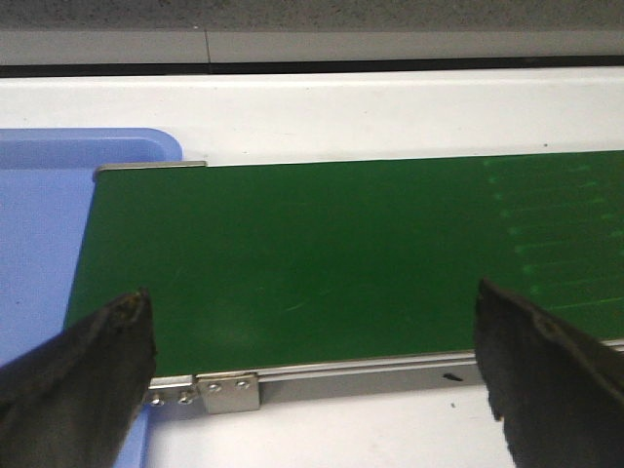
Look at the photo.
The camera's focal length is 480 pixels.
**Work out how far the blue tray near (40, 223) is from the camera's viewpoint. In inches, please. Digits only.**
15.1

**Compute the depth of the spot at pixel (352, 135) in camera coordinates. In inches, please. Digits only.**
18.0

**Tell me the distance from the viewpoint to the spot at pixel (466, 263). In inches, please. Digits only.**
12.3

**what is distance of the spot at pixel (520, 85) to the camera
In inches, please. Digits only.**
19.8

